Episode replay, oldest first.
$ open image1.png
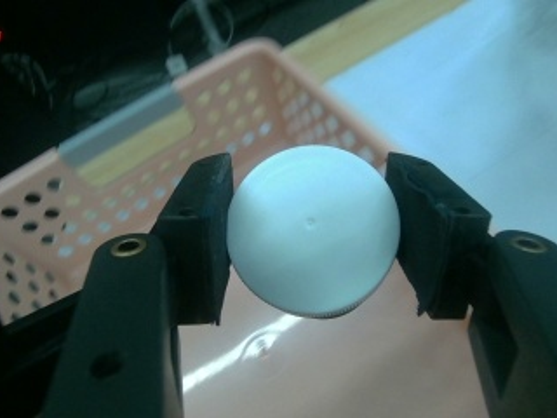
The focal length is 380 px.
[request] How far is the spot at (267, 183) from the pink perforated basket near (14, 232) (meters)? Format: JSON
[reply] {"estimate_m": 0.210}
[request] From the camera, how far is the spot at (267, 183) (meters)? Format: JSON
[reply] {"estimate_m": 0.098}
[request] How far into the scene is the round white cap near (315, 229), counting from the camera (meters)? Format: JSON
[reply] {"estimate_m": 0.092}
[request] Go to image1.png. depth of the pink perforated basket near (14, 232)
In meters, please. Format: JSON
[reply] {"estimate_m": 0.234}
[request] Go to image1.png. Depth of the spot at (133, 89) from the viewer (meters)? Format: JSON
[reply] {"estimate_m": 1.574}
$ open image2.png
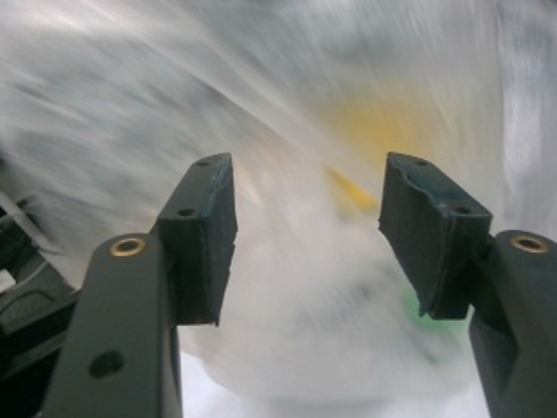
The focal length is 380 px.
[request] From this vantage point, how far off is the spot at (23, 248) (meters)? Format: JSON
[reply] {"estimate_m": 1.470}
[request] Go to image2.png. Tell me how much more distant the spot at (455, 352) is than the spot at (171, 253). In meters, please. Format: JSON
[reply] {"estimate_m": 0.165}
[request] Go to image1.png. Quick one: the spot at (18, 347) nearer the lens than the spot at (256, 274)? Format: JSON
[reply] {"estimate": true}
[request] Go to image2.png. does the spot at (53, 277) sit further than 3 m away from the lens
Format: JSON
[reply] {"estimate": false}
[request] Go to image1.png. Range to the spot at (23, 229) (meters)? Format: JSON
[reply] {"estimate_m": 0.238}
